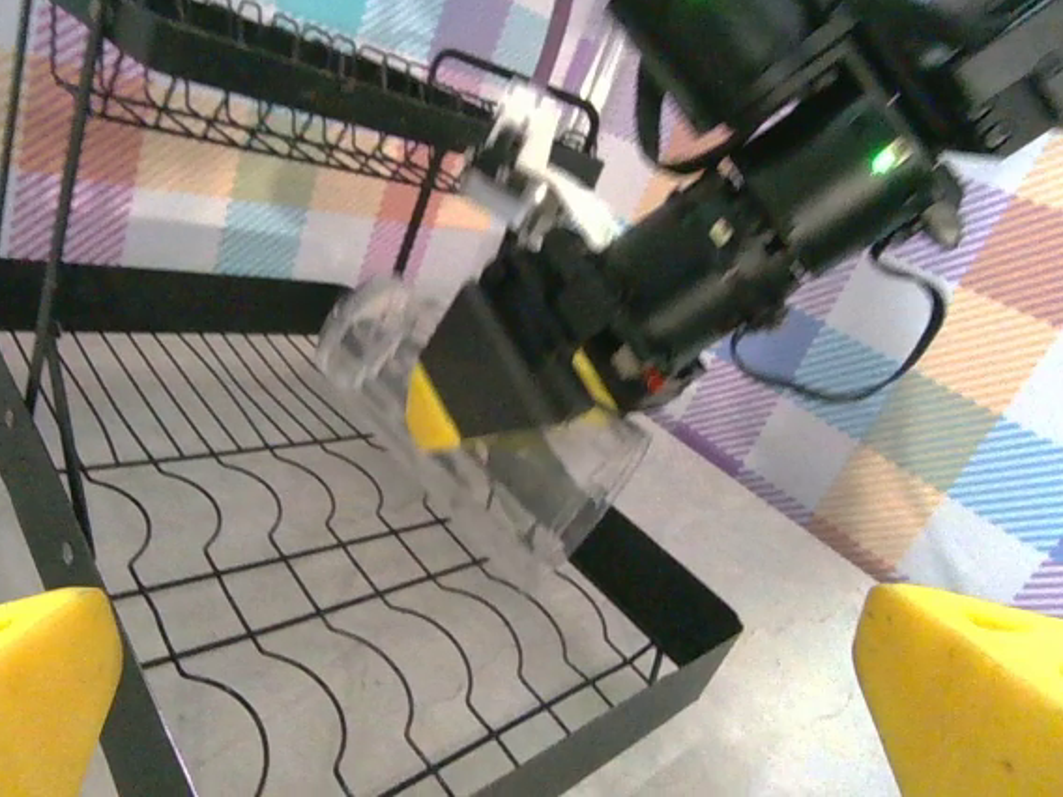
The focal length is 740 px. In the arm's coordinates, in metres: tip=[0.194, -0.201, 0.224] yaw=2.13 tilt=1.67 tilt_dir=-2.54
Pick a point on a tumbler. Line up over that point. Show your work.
Tumbler: pixel (584, 481)
Spot straight below the gripper: below the image
Offset right in the image ≈ 0.066 m
Offset up in the image ≈ 0.178 m
Image right, in the arm's axes = (cos(yaw), sin(yaw)) = (cos(2.13), sin(2.13)) = (-0.531, 0.848)
Image up, in the arm's axes = (-sin(yaw), cos(yaw)) = (-0.848, -0.531)
Move = offset right × image right + offset up × image up = 0.066 × (-0.531, 0.848) + 0.178 × (-0.848, -0.531) = (-0.186, -0.039) m
Target = tip + move = (0.194, -0.201) + (-0.186, -0.039) = (0.008, -0.240) m
Distance to move = √((-0.186)² + (-0.039)²) = 0.190 m
Lined up already (within 0.02 m)? 0.190 ≥ 0.02, so no
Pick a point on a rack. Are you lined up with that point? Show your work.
Rack: pixel (268, 554)
Spot straight below the gripper: below the image
Offset right in the image ≈ -0.047 m
Offset up in the image ≈ 0.261 m
Image right, in the arm's axes = (cos(yaw), sin(yaw)) = (cos(2.13), sin(2.13)) = (-0.531, 0.848)
Image up, in the arm's axes = (-sin(yaw), cos(yaw)) = (-0.848, -0.531)
Move = offset right × image right + offset up × image up = -0.047 × (-0.531, 0.848) + 0.261 × (-0.848, -0.531) = (-0.196, -0.178) m
Target = tip + move = (0.194, -0.201) + (-0.196, -0.178) = (-0.002, -0.379) m
Distance to move = √((-0.196)² + (-0.178)²) = 0.265 m
Lined up (within 0.02 m)? 0.265 ≥ 0.02, so no
